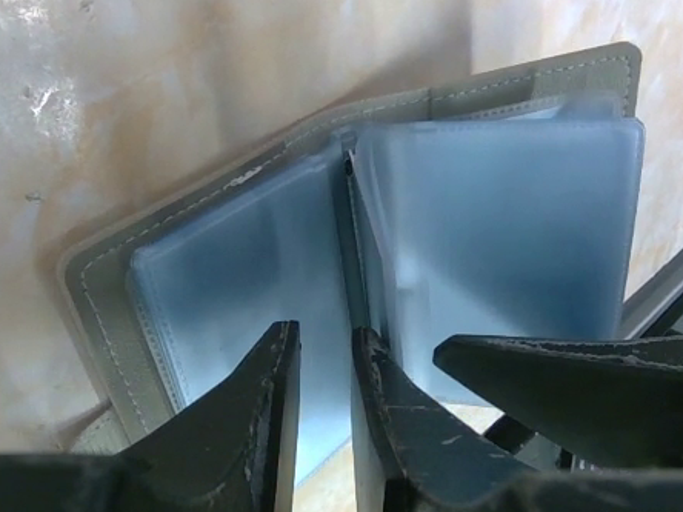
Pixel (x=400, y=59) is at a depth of 18 cm.
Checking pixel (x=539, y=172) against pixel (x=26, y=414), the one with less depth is pixel (x=26, y=414).
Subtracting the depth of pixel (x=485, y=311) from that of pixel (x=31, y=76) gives -7 cm.
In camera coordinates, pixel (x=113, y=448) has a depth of 15 cm.
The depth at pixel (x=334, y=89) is 16 cm.
